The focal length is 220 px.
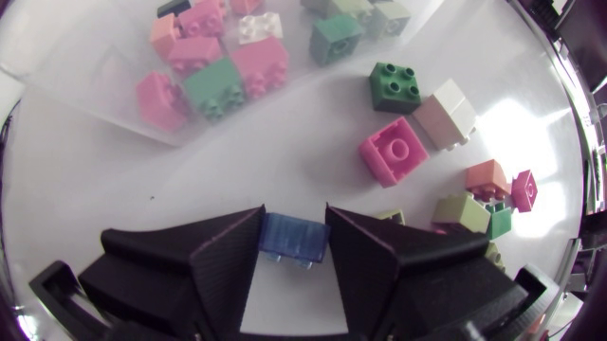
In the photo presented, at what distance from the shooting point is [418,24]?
0.134 meters

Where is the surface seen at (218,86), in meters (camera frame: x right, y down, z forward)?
(-0.039, -0.035, 0.102)

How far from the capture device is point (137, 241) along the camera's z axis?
0.040 metres

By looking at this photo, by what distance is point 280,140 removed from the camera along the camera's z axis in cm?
13.8

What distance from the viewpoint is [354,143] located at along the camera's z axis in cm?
13.9

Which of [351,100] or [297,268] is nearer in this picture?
[297,268]

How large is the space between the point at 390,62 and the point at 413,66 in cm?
2.5

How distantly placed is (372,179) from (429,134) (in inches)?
2.43

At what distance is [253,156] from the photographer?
0.135 meters

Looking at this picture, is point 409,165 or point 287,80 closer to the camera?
point 409,165

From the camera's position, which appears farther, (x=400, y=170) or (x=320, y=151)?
(x=320, y=151)

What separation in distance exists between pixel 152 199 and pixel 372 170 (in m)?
0.151

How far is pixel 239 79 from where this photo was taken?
10.7cm

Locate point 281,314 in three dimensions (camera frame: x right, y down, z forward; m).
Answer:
(-0.008, 0.102, 0.109)

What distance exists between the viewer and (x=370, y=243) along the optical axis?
5.6 centimetres

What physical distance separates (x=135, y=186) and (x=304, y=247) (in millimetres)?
130

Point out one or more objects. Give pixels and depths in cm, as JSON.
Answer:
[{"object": "blue brick", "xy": [295, 240], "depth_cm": 9.4}]

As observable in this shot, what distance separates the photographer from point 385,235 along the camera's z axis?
5.7 cm
